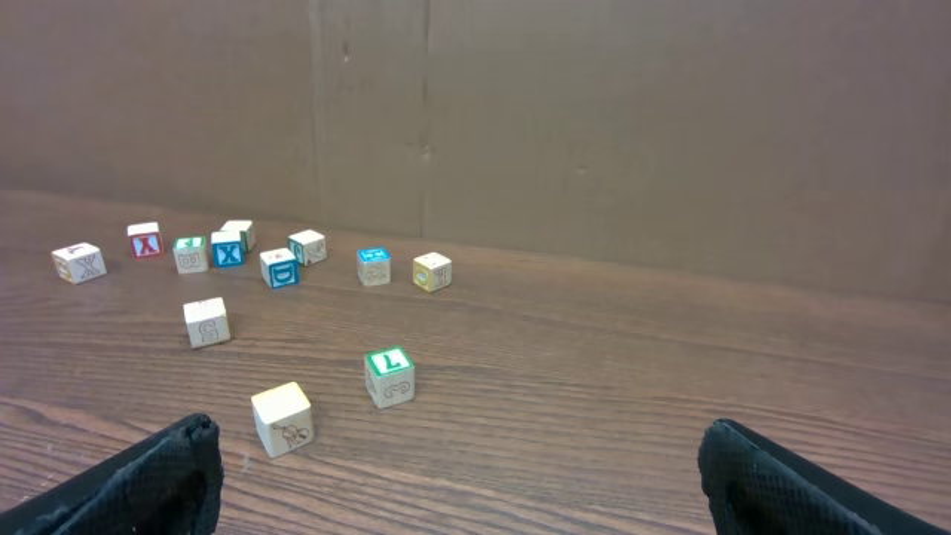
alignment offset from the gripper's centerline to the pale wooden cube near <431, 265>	45 mm left / 140 mm down.
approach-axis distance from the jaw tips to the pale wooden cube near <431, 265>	392 mm.
